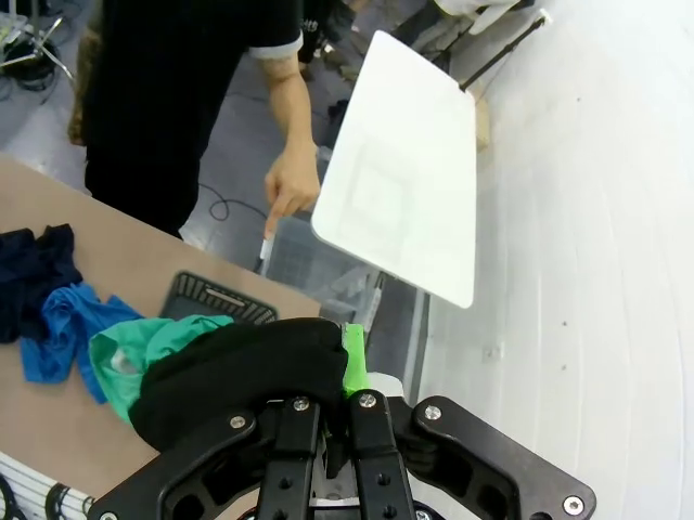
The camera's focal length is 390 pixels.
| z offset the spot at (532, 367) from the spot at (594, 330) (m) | 0.20 |
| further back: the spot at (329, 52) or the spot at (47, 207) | spot at (329, 52) |
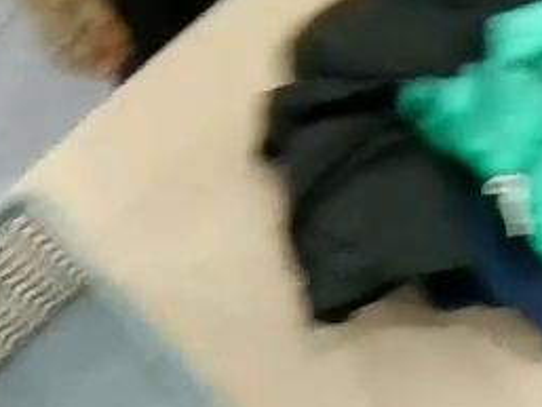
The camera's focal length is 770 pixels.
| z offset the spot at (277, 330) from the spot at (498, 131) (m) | 0.11 |
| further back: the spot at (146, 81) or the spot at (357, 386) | spot at (146, 81) |
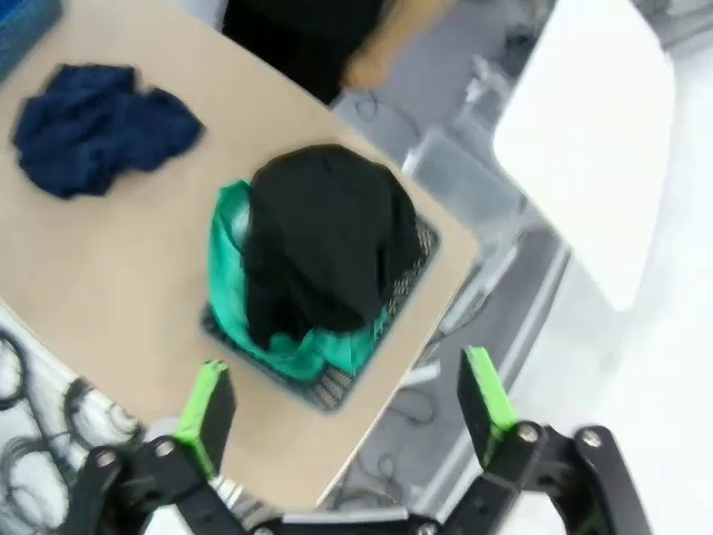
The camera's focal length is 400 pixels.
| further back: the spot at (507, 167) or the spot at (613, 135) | spot at (613, 135) |
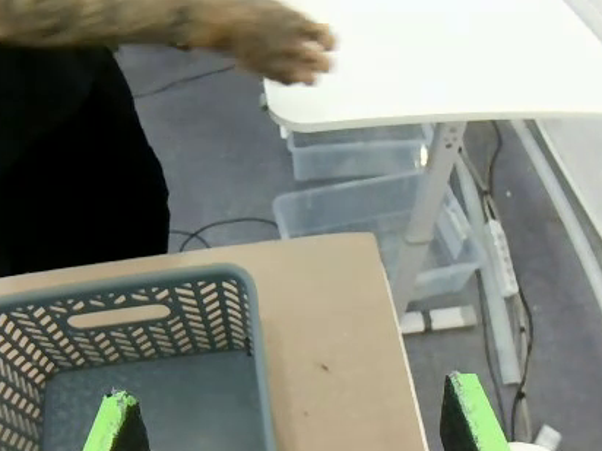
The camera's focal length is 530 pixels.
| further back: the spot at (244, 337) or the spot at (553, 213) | spot at (553, 213) |
